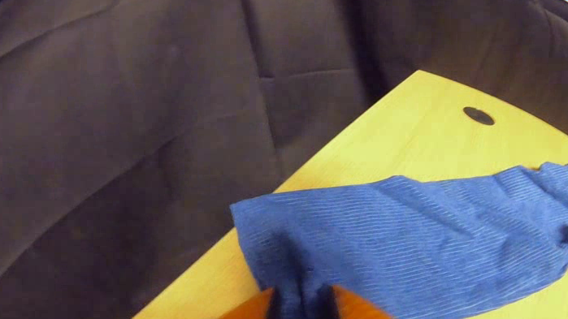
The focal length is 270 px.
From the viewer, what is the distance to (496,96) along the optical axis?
1.137 feet

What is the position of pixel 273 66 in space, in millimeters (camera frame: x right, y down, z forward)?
(-24, -218, 504)

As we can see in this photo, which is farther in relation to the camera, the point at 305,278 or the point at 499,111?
the point at 499,111

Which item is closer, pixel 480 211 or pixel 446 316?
pixel 446 316

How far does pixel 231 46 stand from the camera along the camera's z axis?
44.0 cm

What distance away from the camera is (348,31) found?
0.464 m

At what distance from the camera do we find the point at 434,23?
1.093 ft

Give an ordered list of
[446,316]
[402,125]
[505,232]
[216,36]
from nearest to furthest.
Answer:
[446,316], [505,232], [402,125], [216,36]

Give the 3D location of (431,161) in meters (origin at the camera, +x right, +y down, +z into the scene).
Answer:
(0.149, -0.003, 0.234)

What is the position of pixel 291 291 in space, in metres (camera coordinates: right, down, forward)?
(0.003, 0.089, 0.137)

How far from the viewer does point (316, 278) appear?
14.1cm

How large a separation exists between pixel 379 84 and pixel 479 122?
26.4cm

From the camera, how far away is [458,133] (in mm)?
271

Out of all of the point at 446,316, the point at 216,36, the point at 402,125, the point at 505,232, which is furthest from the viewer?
the point at 216,36

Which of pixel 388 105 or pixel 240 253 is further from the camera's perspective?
pixel 388 105

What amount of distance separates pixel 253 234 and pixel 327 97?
465 mm

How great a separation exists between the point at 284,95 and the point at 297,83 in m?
0.040

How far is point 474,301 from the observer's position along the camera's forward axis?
0.113 m

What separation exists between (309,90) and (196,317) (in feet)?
1.704

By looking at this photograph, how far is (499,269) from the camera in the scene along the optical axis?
0.127 meters

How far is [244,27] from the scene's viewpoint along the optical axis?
434 millimetres

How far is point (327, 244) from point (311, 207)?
3.7 centimetres

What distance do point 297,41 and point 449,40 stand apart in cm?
28.4
